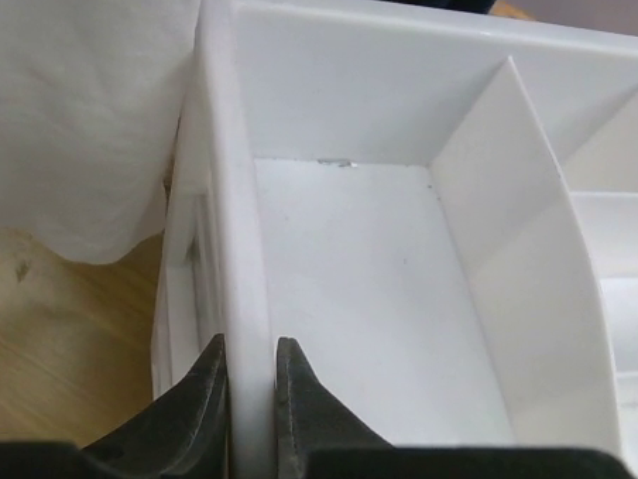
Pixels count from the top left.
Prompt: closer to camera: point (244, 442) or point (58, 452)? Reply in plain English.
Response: Of point (244, 442) and point (58, 452), the camera is closer to point (58, 452).

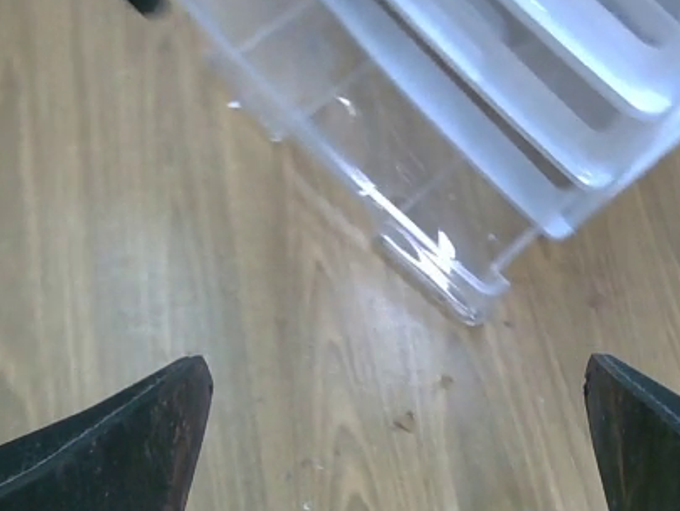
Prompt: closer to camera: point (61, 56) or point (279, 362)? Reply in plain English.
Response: Of point (61, 56) and point (279, 362), the camera is closer to point (279, 362).

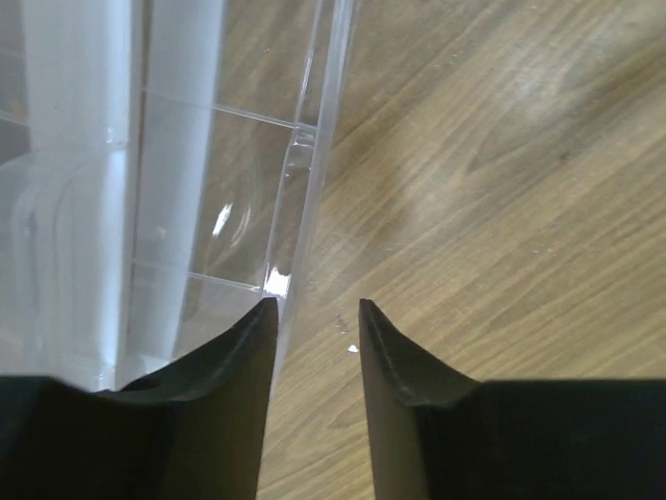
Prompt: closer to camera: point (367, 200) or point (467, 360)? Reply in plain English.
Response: Of point (367, 200) and point (467, 360), the camera is closer to point (367, 200).

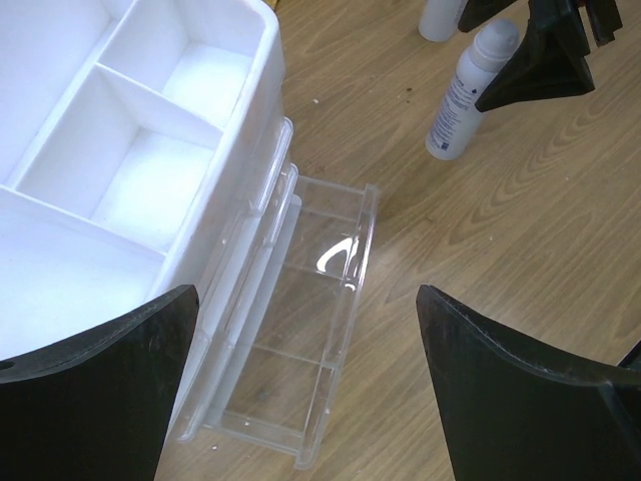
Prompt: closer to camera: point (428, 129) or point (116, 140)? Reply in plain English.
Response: Of point (428, 129) and point (116, 140), the camera is closer to point (116, 140).

